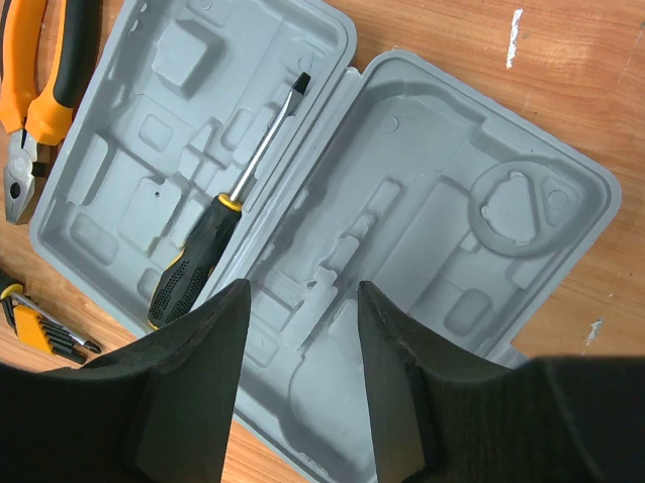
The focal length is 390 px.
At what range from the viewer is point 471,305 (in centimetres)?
18.9

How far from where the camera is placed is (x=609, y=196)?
0.520 ft

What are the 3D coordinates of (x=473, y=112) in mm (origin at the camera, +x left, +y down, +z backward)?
(-67, -57, -173)

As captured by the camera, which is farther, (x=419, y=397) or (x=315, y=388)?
(x=315, y=388)

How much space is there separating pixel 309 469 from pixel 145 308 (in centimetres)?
12.9

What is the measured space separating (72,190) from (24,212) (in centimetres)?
4.2

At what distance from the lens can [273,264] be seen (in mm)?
211

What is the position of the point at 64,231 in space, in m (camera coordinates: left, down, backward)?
(0.162, -0.006, -0.243)

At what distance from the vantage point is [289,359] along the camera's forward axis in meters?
0.219

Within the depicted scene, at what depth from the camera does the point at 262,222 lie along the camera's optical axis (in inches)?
7.73

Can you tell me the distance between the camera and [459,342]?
7.57 inches

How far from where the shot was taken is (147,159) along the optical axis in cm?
22.8

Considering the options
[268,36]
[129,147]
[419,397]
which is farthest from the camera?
[129,147]

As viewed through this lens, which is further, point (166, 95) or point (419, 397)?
point (166, 95)

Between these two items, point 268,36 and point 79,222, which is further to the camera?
point 79,222

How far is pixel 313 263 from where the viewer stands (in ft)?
0.686

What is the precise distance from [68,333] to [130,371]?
0.237 meters

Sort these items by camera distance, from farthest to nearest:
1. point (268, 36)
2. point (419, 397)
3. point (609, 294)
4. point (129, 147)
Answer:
point (129, 147) → point (268, 36) → point (609, 294) → point (419, 397)

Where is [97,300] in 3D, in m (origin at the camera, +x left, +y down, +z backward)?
(0.130, 0.034, -0.225)

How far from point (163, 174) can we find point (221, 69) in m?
0.067

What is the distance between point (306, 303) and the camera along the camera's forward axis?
0.199 meters

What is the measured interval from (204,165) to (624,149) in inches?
7.98

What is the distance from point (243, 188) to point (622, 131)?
17.8cm
